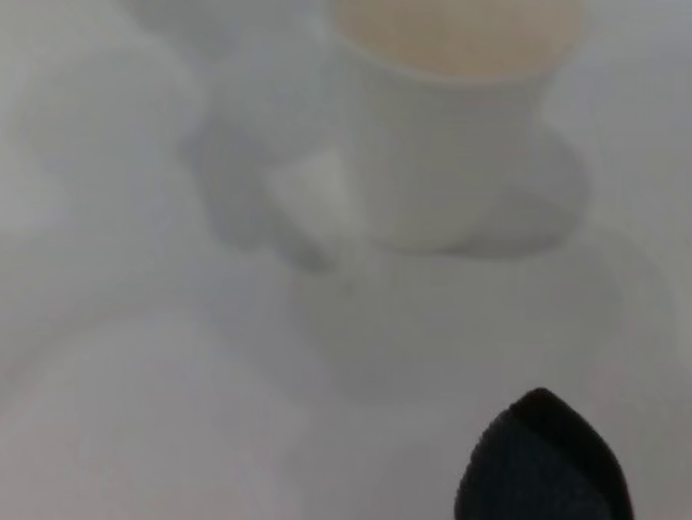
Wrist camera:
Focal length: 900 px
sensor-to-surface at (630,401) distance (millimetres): 267
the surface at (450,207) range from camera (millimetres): 279
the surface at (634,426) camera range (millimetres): 262
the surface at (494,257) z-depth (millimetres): 296
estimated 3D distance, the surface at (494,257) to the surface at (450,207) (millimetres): 28
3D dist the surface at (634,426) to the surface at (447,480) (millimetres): 58
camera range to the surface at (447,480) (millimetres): 249
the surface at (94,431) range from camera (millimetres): 252
